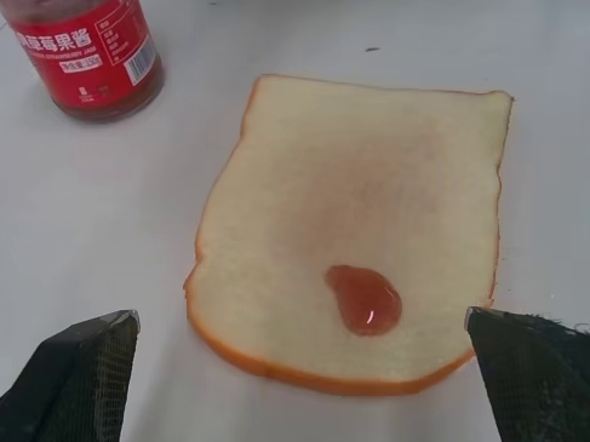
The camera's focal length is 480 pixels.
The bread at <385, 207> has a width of 10.4cm.
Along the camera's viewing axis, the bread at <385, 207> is 16.9cm out.
